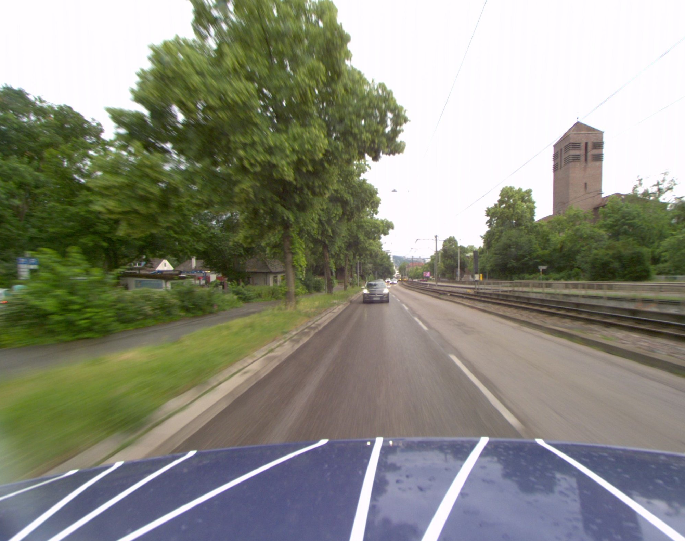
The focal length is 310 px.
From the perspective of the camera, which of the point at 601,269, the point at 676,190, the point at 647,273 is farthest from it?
the point at 676,190

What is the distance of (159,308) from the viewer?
462 inches

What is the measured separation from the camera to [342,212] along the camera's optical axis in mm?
21241

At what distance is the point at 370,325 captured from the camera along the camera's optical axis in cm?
1108

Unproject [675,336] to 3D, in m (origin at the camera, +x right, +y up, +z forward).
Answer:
(8.63, -1.70, 6.99)

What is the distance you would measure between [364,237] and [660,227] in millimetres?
39252

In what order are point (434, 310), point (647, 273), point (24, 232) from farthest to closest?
1. point (647, 273)
2. point (24, 232)
3. point (434, 310)

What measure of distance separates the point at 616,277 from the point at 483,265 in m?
29.5

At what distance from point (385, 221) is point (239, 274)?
18235 millimetres

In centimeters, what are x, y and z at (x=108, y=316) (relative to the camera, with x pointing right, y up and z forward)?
(-612, -126, 912)

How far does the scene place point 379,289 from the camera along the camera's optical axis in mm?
19790

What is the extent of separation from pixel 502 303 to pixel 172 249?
25636 mm

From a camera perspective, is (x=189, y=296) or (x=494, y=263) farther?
(x=494, y=263)

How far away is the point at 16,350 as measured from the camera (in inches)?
310

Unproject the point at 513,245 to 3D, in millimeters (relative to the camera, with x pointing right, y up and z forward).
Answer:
(27118, 3904, 46145)

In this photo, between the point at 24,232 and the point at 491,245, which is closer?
the point at 24,232

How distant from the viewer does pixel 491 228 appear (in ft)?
173

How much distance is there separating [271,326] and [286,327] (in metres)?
0.49

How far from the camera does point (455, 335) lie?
28.4 ft

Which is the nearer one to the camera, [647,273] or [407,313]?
[407,313]

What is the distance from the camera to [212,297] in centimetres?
1482

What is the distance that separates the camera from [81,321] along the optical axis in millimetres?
8450

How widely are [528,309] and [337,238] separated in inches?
540
